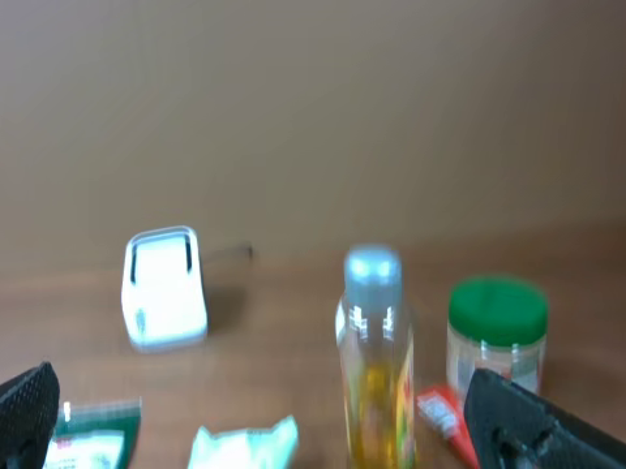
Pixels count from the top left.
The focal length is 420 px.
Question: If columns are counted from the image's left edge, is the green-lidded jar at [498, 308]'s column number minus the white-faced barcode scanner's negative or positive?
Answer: positive

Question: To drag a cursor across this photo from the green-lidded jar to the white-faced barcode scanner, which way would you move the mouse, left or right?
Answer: left

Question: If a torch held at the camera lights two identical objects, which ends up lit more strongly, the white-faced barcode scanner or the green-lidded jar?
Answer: the green-lidded jar

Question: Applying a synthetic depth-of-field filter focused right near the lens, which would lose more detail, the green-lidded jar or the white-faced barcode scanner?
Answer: the white-faced barcode scanner

